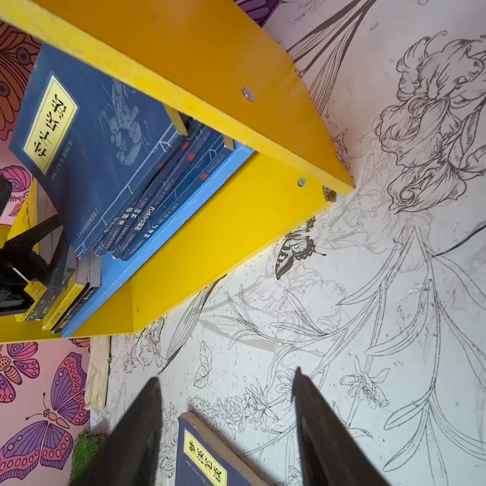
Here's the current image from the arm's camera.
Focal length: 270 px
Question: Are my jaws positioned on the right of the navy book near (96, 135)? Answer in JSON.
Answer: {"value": true}

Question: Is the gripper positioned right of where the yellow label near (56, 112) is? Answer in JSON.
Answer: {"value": true}

